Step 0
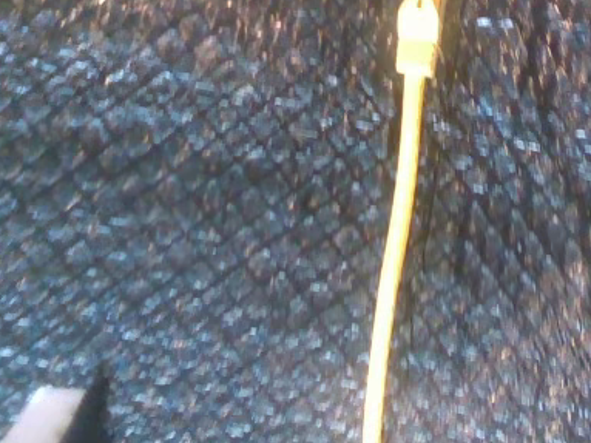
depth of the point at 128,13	288mm.
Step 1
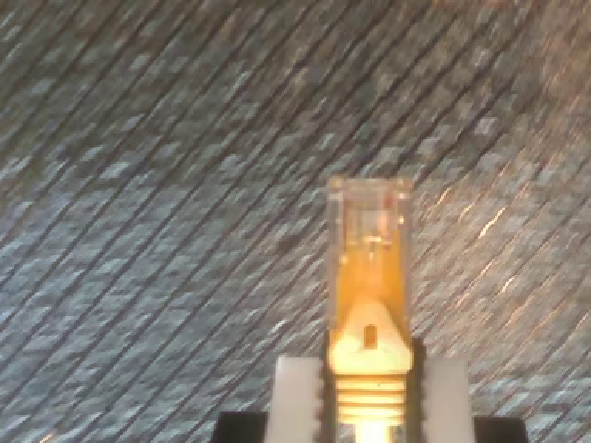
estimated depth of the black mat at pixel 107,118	304mm.
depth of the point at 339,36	289mm.
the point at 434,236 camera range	305mm.
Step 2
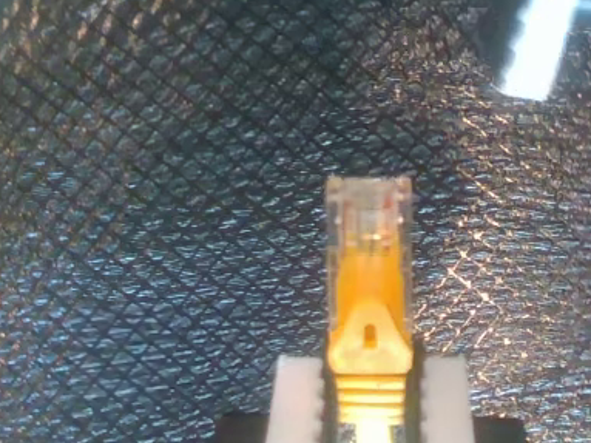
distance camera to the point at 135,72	391mm.
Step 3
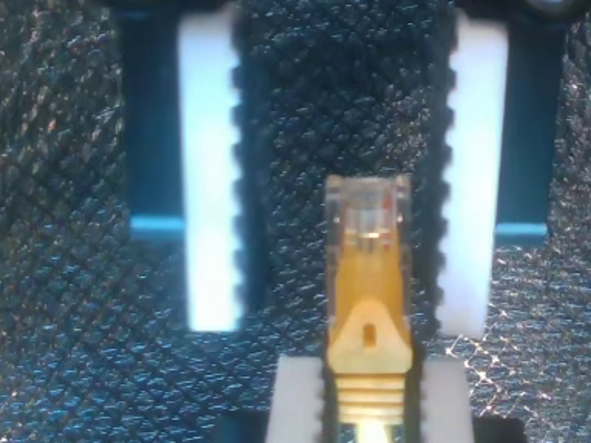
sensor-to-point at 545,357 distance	400mm.
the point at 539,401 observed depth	399mm.
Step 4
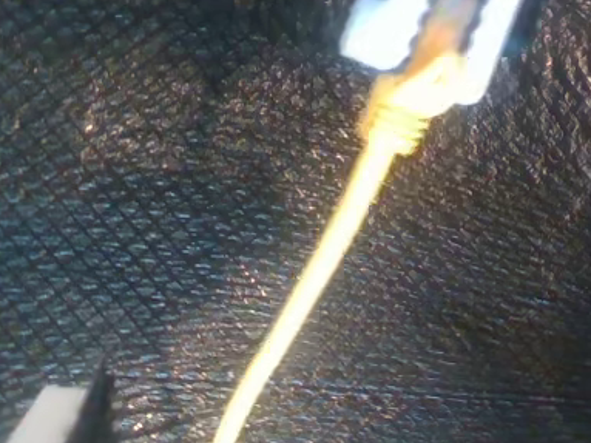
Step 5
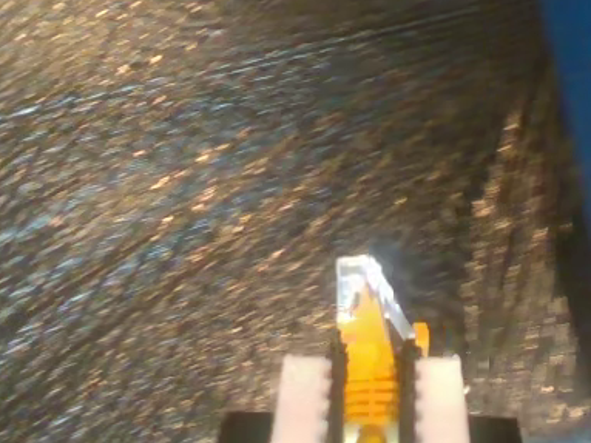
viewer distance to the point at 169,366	374mm.
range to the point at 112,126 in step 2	394mm.
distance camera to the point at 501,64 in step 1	287mm.
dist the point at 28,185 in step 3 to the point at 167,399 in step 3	110mm.
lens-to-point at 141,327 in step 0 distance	303mm.
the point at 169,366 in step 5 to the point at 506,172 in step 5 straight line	165mm.
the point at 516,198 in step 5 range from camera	409mm.
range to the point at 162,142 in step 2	393mm.
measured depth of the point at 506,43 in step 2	376mm.
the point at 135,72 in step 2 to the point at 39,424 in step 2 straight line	150mm.
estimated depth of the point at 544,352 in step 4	489mm.
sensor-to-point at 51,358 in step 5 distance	366mm.
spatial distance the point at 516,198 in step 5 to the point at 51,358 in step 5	202mm.
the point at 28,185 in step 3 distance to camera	423mm.
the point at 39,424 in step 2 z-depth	408mm.
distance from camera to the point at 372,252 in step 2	120mm.
